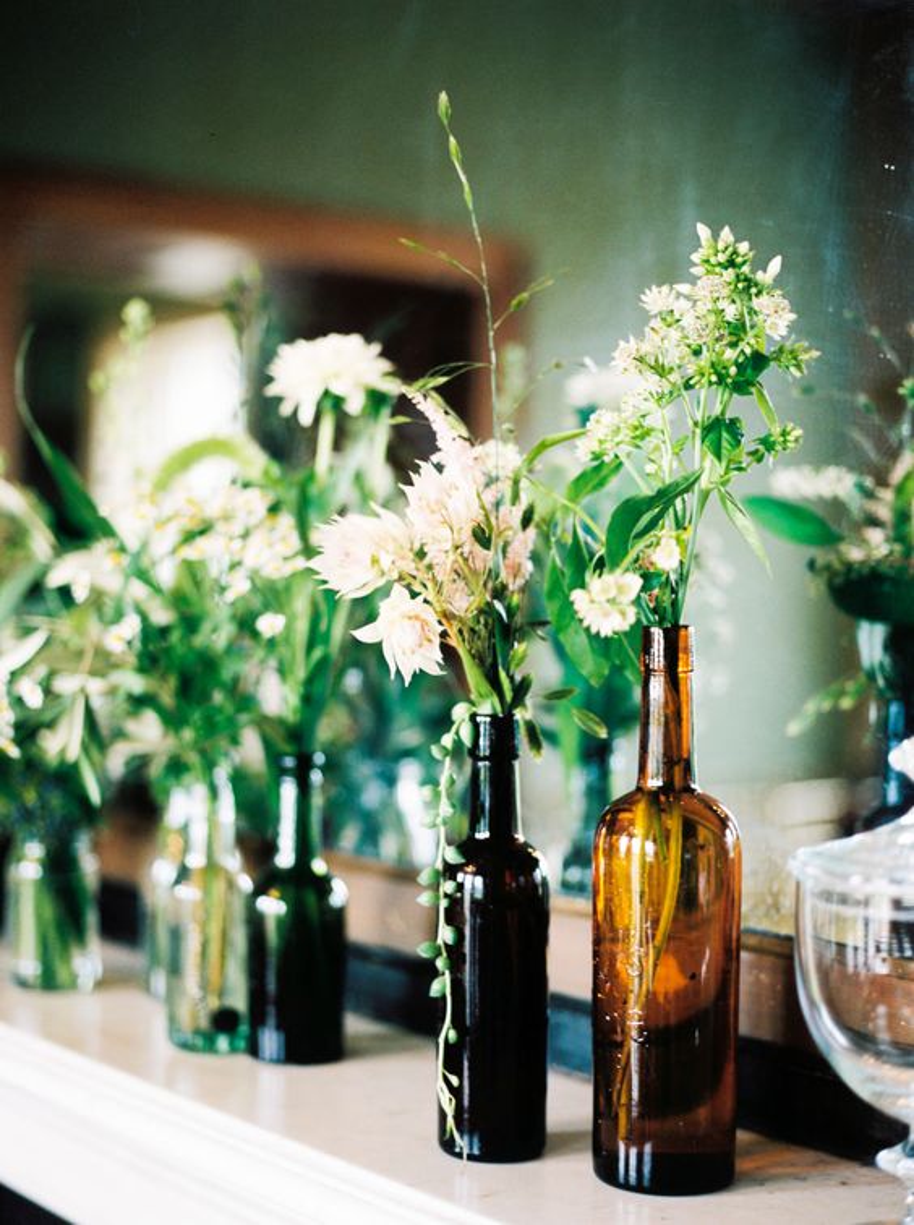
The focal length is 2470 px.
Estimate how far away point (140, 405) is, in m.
1.982
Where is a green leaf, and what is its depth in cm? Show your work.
Position in the image: (62, 470)
Edges: (20, 347), (94, 538)
Size in the image = sqrt((94 - 20)**2 + (538 - 347)**2) = 205 px
True size ~ 13.0 cm
Distance = focal length * true size / size in the image = 2470 * 13.0 / 205 = 156.6 cm
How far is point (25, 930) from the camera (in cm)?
174.9
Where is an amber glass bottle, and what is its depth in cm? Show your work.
Position in the image: (666, 956)
Edges: (662, 1190), (666, 631)
Size in the image = sqrt((666 - 662)**2 + (1190 - 631)**2) = 559 px
True size ~ 27.9 cm
Distance = focal length * true size / size in the image = 2470 * 27.9 / 559 = 123.3 cm
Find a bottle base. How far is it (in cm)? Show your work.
Position in the image: (665, 1172)
Edges: (593, 1170), (733, 1173)
Size in the image = sqrt((733 - 593)**2 + (1173 - 1170)**2) = 140 px
True size ~ 7.0 cm
Distance = focal length * true size / size in the image = 2470 * 7.0 / 140 = 123.5 cm
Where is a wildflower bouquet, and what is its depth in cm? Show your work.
Position in the image: (673, 446)
Edges: (579, 666), (751, 251)
Size in the image = sqrt((751 - 579)**2 + (666 - 251)**2) = 449 px
True size ~ 22.3 cm
Distance = focal length * true size / size in the image = 2470 * 22.3 / 449 = 122.7 cm
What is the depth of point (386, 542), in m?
1.266
